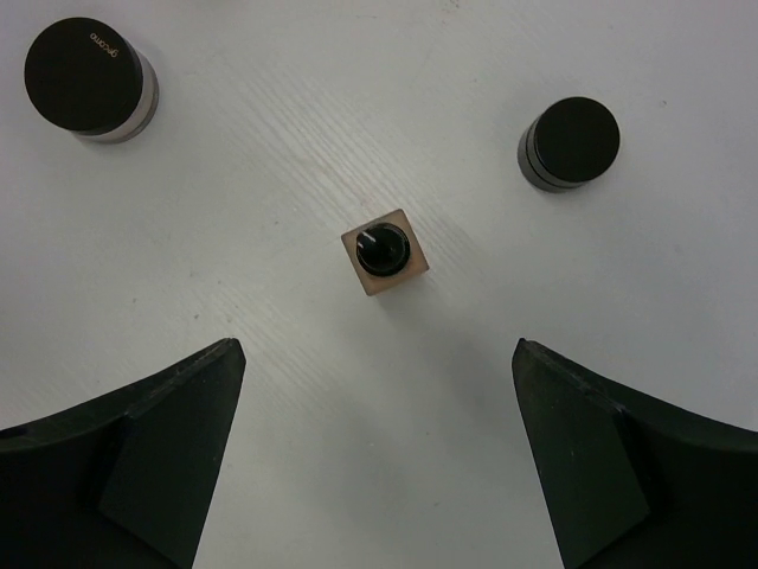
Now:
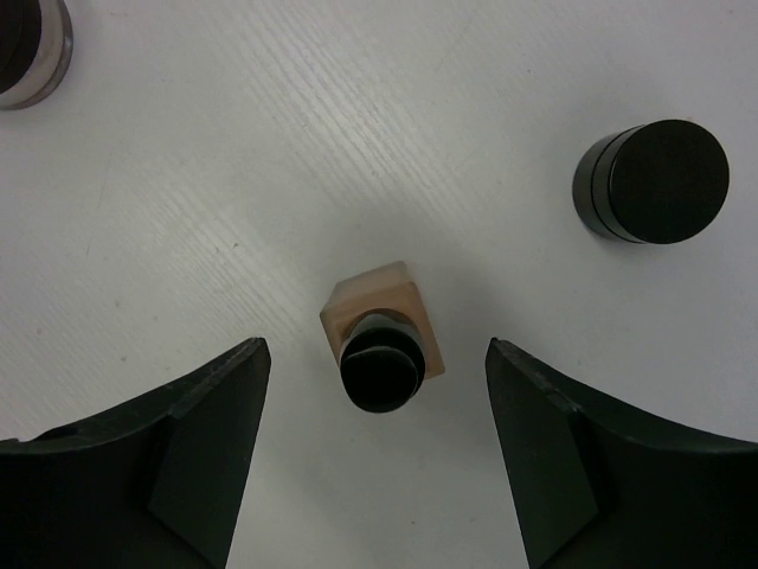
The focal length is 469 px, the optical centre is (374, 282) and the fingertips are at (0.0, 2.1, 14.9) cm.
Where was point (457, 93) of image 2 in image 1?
[426, 100]
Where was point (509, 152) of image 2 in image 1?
[468, 139]
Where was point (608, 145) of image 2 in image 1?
[532, 124]
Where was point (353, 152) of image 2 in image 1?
[356, 148]
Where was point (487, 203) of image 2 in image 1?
[456, 175]
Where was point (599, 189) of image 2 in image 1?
[531, 153]
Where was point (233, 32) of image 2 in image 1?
[267, 75]
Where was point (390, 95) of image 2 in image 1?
[379, 106]
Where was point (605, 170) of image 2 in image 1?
[532, 141]
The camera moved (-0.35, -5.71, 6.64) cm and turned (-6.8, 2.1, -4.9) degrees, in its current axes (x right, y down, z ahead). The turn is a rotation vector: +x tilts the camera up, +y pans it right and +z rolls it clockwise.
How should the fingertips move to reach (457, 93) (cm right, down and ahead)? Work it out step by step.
In image 1: (426, 100)
Lens distortion: small
Without the rotation = (426, 100) rotated by (6.8, -2.1, 4.9) degrees = (430, 38)
Disparity in y = 38 − 93 = -55 px
Pixels from centre = 38 − 282 = -244 px
Depth = (focal length × move down − pixels from centre × move ahead) / disparity = (469 × (-5.71) − (-244) × 6.64) / (-55) = (-2677.99 − (-1620.16)) / (-55) = -1057.83 / (-55) = 19.2 cm
Right of the camera = (x − centre x) × depth / focal length = (457 − 374) × 19.2 / 469 = 3.4 cm
Down from the camera = (y − centre y) × depth / focal length = (93 − 282) × 19.2 / 469 = -7.7 cm
From the fingertips = (right, down, depth) − fingertips = (3.4, -7.7, 19.2) − (0.0, 2.1, 14.9) = (3.4, -9.8, 4.3) cm
Between the fingers? no
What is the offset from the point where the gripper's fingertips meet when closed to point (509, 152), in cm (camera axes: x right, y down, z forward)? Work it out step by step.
In image 1: (468, 139)
Lens distortion: small
Without the rotation = (468, 139) rotated by (6.8, -2.1, 4.9) degrees = (469, 85)
Disparity in y = 85 − 152 = -67 px
Pixels from centre = 85 − 282 = -197 px
Depth = (focal length × move down − pixels from centre × move ahead) / disparity = (469 × (-5.71) − (-197) × 6.64) / (-67) = (-2677.99 − (-1308.08)) / (-67) = -1369.91 / (-67) = 20.4 cm
Right of the camera = (x − centre x) × depth / focal length = (509 − 374) × 20.4 / 469 = 5.9 cm
Down from the camera = (y − centre y) × depth / focal length = (152 − 282) × 20.4 / 469 = -5.7 cm
From the fingertips = (right, down, depth) − fingertips = (5.9, -5.7, 20.4) − (0.0, 2.1, 14.9) = (5.9, -7.8, 5.5) cm
Between the fingers? no
